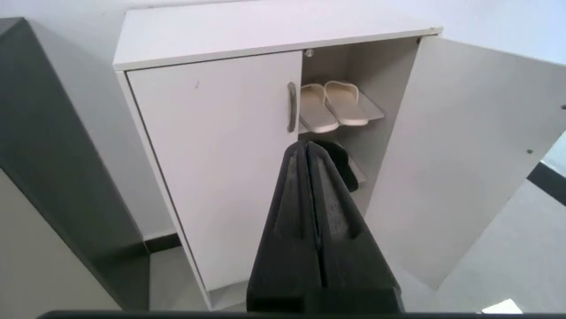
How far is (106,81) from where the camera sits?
2.280 ft

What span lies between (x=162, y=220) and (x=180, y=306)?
0.941ft

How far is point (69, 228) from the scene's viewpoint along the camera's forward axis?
1.939 feet

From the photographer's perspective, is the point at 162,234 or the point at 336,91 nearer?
the point at 336,91

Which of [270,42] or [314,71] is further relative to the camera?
[314,71]

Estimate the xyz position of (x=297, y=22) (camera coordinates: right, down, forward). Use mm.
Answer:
(31, -268, 550)

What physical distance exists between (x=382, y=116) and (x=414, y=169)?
153 mm

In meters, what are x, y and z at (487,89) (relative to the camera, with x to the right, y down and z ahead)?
(0.380, -0.136, 0.529)

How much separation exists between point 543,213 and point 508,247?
25.8cm

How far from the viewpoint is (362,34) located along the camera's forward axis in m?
0.512

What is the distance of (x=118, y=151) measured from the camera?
809 millimetres

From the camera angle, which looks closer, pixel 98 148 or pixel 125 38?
pixel 125 38

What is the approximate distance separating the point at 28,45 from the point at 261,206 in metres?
0.602

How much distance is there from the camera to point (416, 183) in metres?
0.724

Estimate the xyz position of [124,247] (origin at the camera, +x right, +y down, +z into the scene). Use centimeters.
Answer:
(-45.7, 24.3, 84.5)

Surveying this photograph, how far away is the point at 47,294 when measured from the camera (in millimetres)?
647

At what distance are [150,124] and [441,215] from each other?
661 mm

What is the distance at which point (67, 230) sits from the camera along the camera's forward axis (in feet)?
1.908

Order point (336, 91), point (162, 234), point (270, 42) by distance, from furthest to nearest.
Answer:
point (162, 234) → point (336, 91) → point (270, 42)

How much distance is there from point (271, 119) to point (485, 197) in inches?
18.68

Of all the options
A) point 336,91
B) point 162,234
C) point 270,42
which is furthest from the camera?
point 162,234

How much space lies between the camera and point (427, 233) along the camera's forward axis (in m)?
0.746

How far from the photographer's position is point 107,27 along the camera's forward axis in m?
0.632
